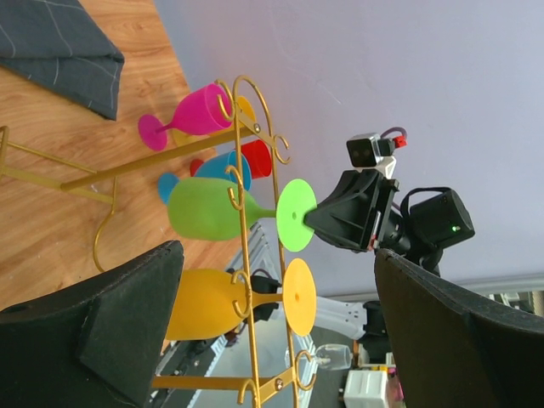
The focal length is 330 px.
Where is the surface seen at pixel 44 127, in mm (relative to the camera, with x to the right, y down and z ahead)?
(-332, -113, 469)

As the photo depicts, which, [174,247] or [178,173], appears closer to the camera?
[174,247]

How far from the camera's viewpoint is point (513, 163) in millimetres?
724

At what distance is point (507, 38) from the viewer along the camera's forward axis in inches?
24.79

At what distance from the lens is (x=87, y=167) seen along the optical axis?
0.519 m

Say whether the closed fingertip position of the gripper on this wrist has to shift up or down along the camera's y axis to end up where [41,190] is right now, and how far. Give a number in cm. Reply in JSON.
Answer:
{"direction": "up", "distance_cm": 4.1}

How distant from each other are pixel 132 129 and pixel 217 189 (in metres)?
0.330

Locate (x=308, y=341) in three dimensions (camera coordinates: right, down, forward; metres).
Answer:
(0.105, 0.445, 1.097)

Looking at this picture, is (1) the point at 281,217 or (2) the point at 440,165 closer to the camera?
(1) the point at 281,217

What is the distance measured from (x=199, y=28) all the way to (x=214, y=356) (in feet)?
2.486

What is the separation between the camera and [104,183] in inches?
21.27

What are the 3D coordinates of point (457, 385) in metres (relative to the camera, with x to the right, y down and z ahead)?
(0.043, 0.043, 0.078)

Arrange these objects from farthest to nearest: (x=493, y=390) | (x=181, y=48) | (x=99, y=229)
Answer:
(x=181, y=48) → (x=99, y=229) → (x=493, y=390)

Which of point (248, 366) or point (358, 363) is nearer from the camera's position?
point (248, 366)

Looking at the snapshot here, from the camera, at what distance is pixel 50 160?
0.469 meters

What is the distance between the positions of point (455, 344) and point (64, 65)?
1.956ft

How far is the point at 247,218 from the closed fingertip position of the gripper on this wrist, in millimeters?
208

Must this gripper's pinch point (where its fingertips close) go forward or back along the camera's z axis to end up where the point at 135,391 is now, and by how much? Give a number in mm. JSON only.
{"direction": "back", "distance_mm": 47}

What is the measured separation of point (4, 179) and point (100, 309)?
45.0 cm

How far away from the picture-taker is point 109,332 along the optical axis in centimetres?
8.5

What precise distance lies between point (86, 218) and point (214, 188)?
0.247 m

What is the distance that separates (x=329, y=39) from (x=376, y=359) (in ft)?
15.231

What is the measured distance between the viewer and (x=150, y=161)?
14.64 inches

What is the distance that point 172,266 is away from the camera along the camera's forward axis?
5.29 inches

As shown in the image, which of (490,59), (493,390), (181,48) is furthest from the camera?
(181,48)

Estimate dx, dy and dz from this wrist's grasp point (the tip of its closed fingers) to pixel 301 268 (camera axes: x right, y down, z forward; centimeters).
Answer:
(2.5, 4.4, 19.1)

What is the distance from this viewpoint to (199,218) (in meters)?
0.372
